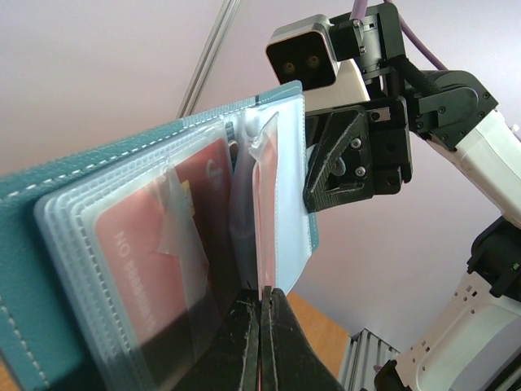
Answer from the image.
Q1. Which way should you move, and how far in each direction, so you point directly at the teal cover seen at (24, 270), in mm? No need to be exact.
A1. left: 45mm and up: 32mm

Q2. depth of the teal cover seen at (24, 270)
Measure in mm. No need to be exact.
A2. around 61mm

